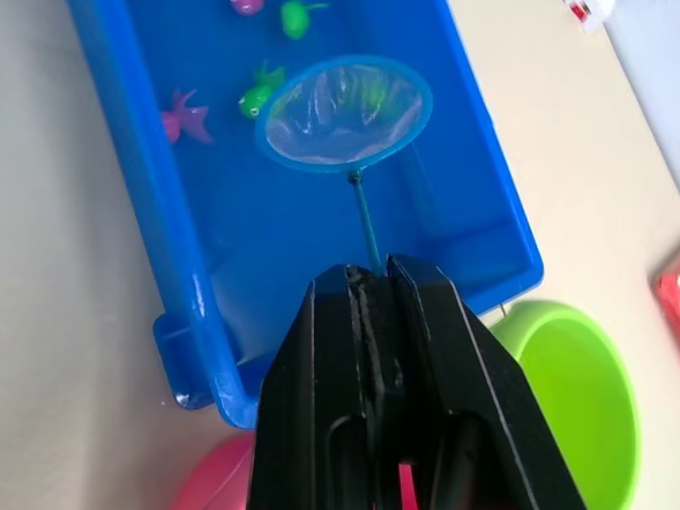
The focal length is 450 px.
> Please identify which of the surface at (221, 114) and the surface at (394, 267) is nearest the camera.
Should be the surface at (394, 267).
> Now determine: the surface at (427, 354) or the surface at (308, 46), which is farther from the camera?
The surface at (308, 46), it's more distant.
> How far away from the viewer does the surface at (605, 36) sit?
Around 0.511 meters.
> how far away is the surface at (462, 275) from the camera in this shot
Somewhere near 0.270 meters.
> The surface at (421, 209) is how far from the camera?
0.284 meters or so.
